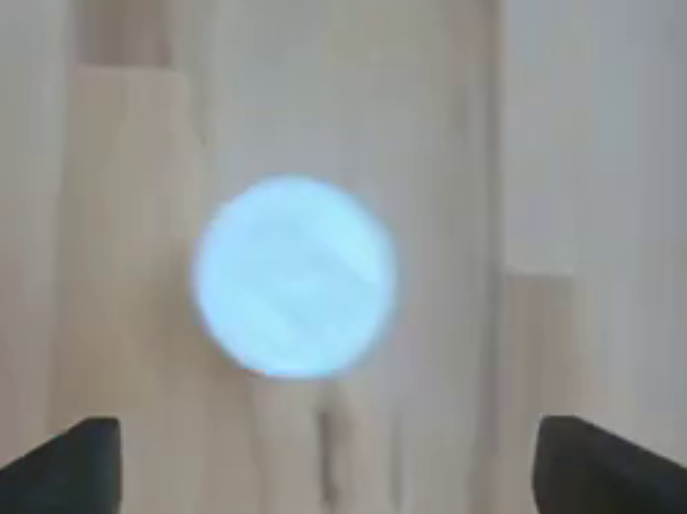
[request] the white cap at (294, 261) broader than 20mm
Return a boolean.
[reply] True
